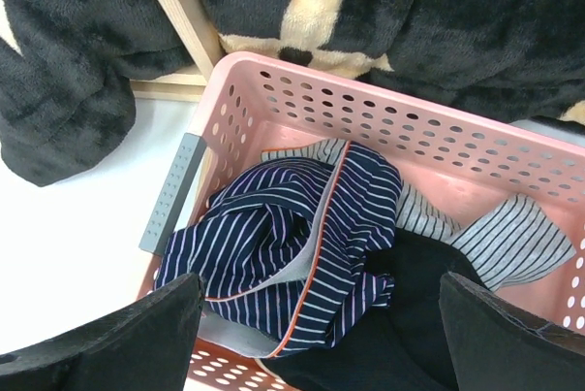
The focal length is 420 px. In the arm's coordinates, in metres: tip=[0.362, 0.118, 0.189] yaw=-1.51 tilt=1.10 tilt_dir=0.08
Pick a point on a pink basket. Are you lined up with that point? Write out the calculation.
Pink basket: pixel (457, 125)
Spot straight below the gripper: (325, 297)
Error right in the image ≈ 0.083 m
Error up in the image ≈ 0.109 m
Image right, in the arm's axes = (cos(yaw), sin(yaw)) = (cos(-1.51), sin(-1.51)) = (0.061, -0.998)
Image up, in the arm's axes = (-sin(yaw), cos(yaw)) = (0.998, 0.061)
Move = error right × image right + error up × image up = 0.083 × (0.061, -0.998) + 0.109 × (0.998, 0.061) = (0.114, -0.076) m
Target = tip + move = (0.362, 0.118) + (0.114, -0.076) = (0.476, 0.042) m
Length of the move = √(0.114² + (-0.076)²) = 0.137 m
Lined up (within 0.02 m)? 0.137 ≥ 0.02, so no
